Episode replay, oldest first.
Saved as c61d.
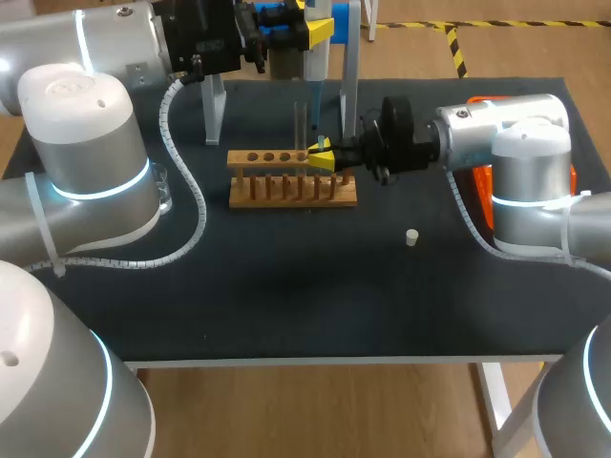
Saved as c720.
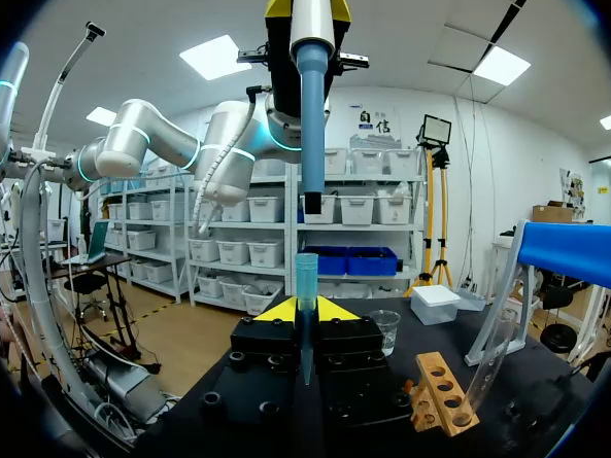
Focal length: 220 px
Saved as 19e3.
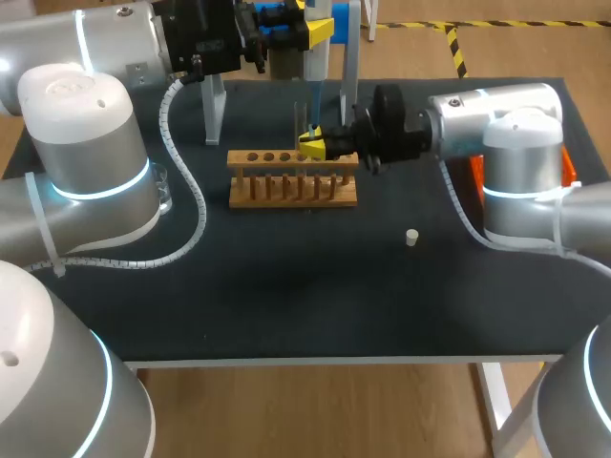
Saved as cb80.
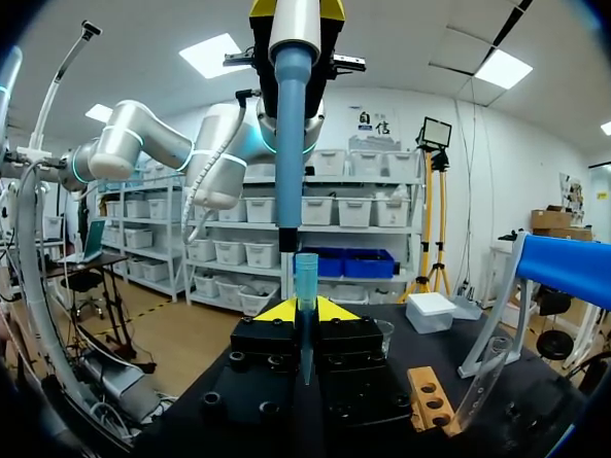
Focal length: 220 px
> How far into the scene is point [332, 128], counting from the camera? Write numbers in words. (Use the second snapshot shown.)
Two hundred twenty-nine centimetres.
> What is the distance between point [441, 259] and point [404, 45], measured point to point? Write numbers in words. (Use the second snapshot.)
Two hundred ten centimetres.
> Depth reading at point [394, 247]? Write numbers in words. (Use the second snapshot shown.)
Two hundred twenty-three centimetres.
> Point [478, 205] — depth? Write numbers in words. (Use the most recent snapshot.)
Two hundred one centimetres.
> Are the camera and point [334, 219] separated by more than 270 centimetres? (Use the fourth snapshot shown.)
No.
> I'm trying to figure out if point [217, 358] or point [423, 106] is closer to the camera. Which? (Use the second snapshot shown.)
Point [217, 358].
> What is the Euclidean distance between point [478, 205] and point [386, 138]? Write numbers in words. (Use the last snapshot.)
One hundred forty-one centimetres.
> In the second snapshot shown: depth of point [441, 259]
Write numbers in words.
One hundred seventy-six centimetres.
